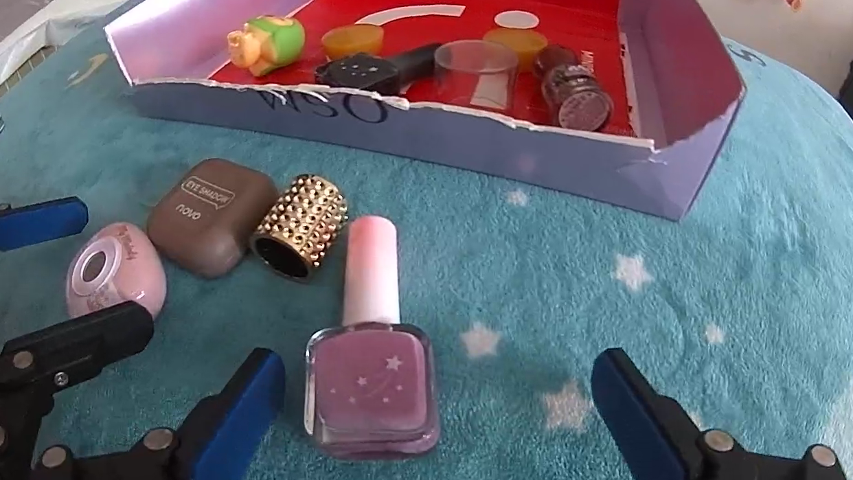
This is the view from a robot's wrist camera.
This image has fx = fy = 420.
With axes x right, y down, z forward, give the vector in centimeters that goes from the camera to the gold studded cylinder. (-4.2, -0.6, 13.3)
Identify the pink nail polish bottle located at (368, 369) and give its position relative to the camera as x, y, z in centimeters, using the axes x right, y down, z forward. (-1.7, 3.4, 10.3)
